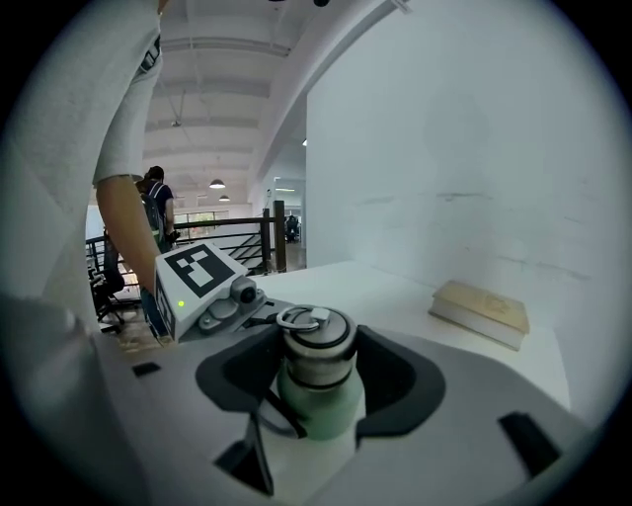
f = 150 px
Operator: whether point column 182, row 214 is farther from the viewer than the steel lid at column 316, row 331
Robot: yes
Operator: If I'm looking through this camera, how far away is point column 203, row 269?
Robot: about 12.2 cm
Operator: Let me know the depth of point column 409, row 231.
Robot: about 47.0 cm
Operator: Checking: how far is point column 332, row 170 from my camera right now?
Robot: about 81.9 cm
Operator: Which has the larger distance to the camera, point column 362, row 295 or point column 298, row 118?
Robot: point column 298, row 118
Operator: Find the depth of point column 294, row 238.
Robot: about 554.3 cm
Operator: If you measured straight from point column 409, row 231 to the steel lid at column 316, row 331 with a ruler, what would you get?
Robot: about 50.6 cm
